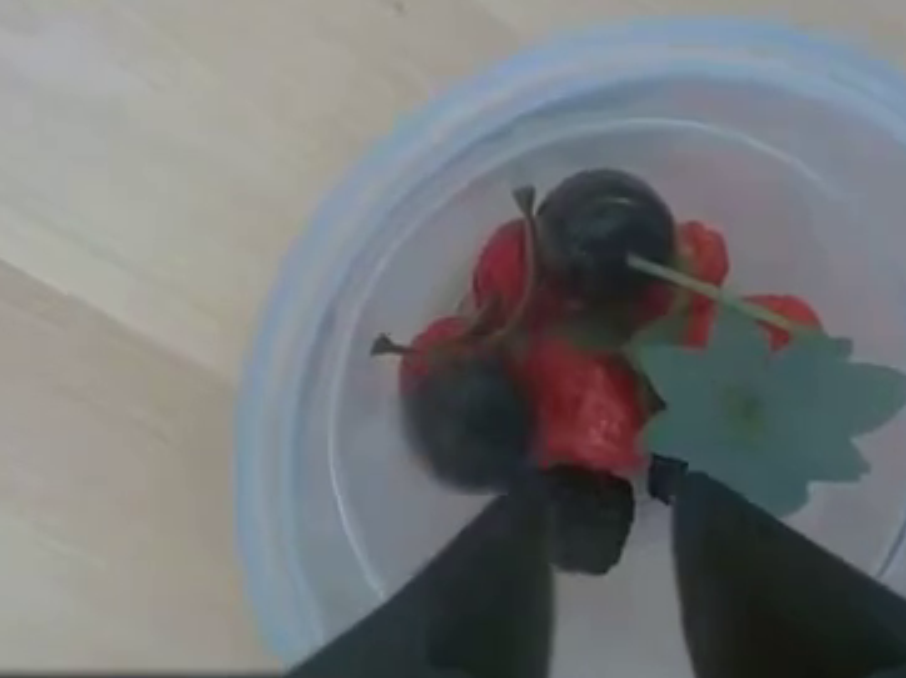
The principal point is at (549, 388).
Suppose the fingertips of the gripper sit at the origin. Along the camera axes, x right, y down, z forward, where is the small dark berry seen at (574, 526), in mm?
[-6, 6, 28]

